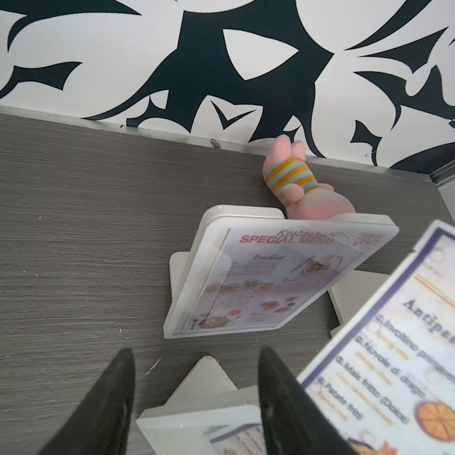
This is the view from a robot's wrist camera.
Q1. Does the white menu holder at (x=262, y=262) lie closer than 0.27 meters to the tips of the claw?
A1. yes

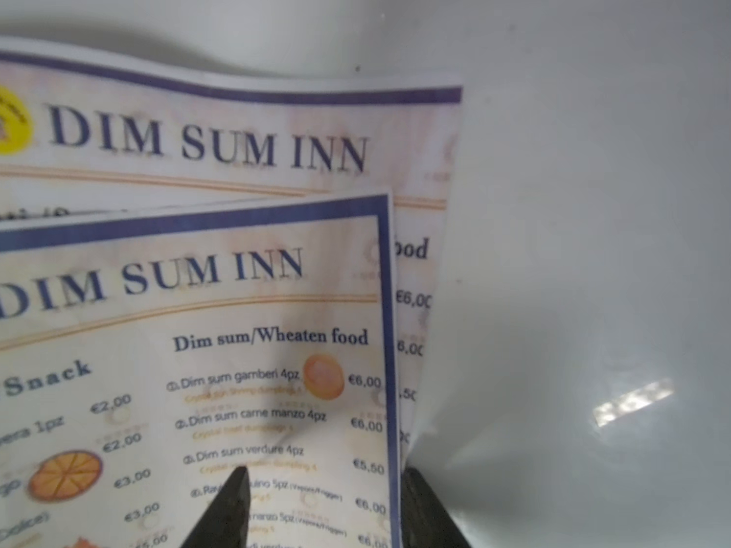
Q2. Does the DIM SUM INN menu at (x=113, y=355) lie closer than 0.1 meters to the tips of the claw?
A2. yes

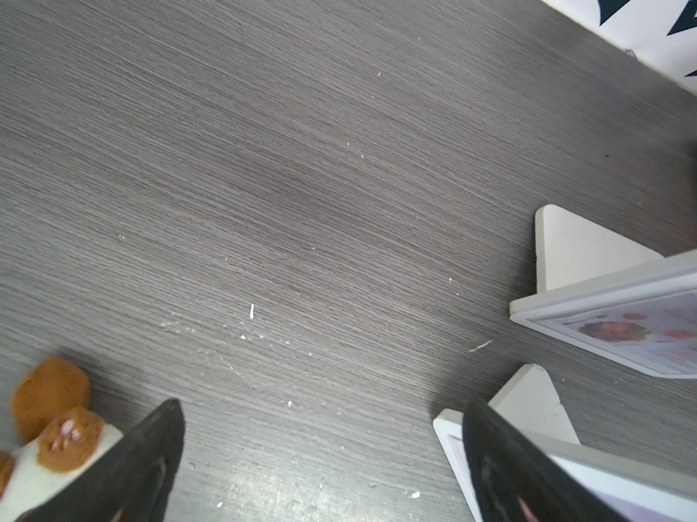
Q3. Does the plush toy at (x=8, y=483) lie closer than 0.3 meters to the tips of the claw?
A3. yes

